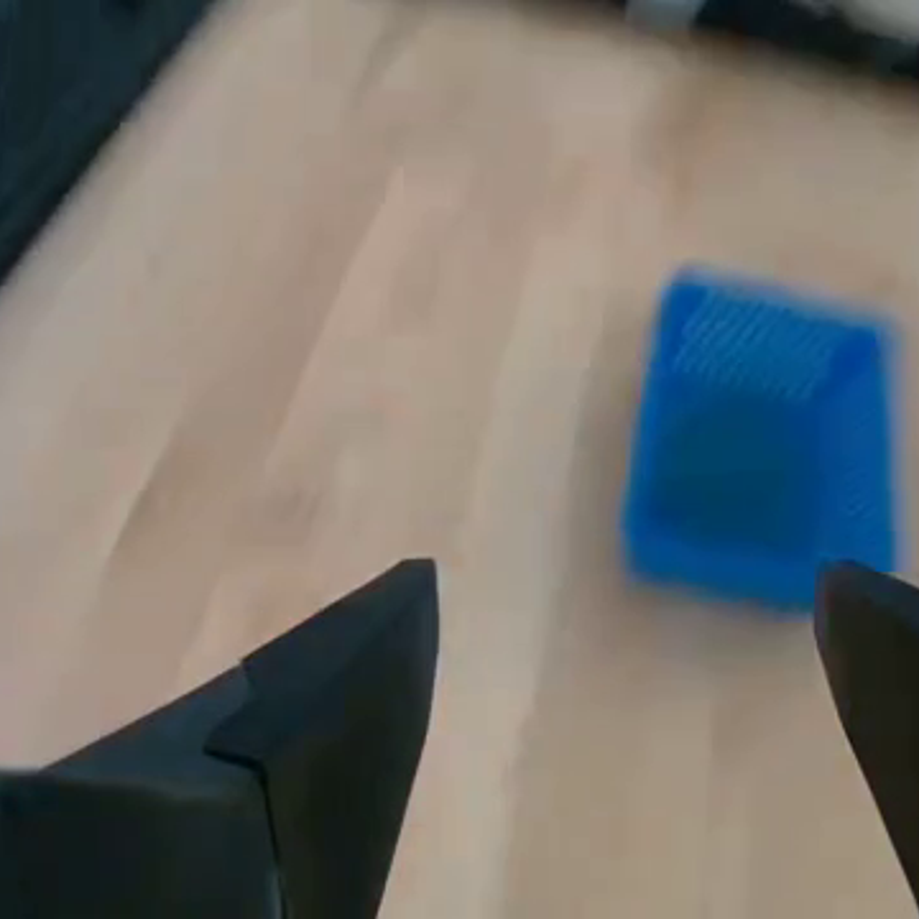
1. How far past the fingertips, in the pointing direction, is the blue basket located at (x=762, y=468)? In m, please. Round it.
0.28 m
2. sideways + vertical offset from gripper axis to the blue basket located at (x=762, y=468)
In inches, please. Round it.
right: 3 in / down: 3 in
